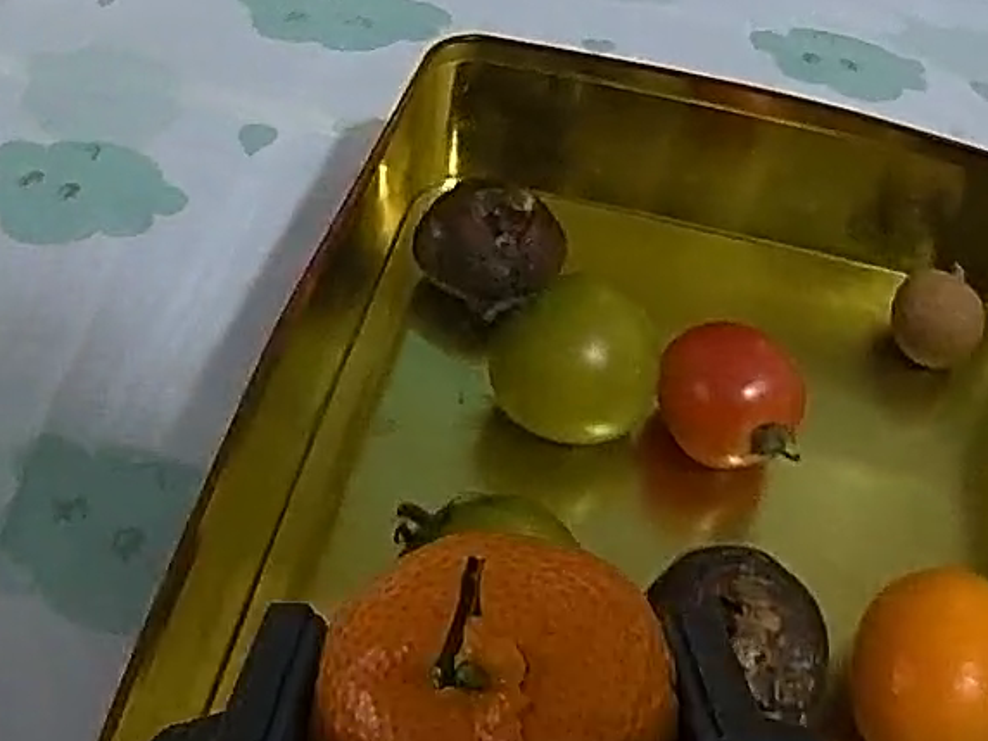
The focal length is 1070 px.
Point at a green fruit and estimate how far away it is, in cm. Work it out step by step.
Location: (572, 361)
Opposite edges: (562, 443), (585, 275)
Span in pixels = √((585 − 562)² + (443 − 275)²) = 170 px
Actual span ≈ 3.6 cm
Depth = focal length × actual span ÷ span in pixels = 1070 × 3.6 ÷ 170 = 22.7 cm
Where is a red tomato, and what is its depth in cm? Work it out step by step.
Location: (726, 384)
Opposite edges: (657, 394), (805, 394)
Span in pixels = 805 − 657 = 148 px
Actual span ≈ 3.2 cm
Depth = focal length × actual span ÷ span in pixels = 1070 × 3.2 ÷ 148 = 23.1 cm
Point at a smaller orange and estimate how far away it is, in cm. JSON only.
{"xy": [937, 665], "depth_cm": 17.2}
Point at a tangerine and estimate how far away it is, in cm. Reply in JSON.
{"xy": [496, 688], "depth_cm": 9.1}
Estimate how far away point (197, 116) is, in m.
0.306
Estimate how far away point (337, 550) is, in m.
0.214
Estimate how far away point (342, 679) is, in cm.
9.6
